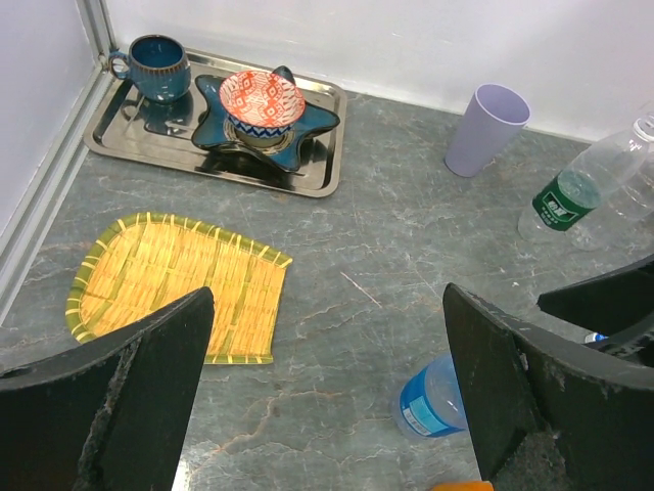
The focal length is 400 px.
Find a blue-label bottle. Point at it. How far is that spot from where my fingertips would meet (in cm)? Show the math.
Where the fingertips would meet: pixel (328, 297), depth ≈ 14.9 cm
Blue-label bottle: pixel (434, 400), depth ≈ 33.1 cm
Forward = object depth − fingertip depth = 33.1 − 14.9 = 18.2 cm
Right of the fingertips ≈ 8.6 cm
Down from the fingertips ≈ 10.9 cm
Straight-line distance = √(forward² + right² + down²) = √(18.2² + 8.6² + 10.9²) = 22.9 cm
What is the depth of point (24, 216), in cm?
46.3
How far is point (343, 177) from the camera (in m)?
0.597
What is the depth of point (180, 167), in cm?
53.4
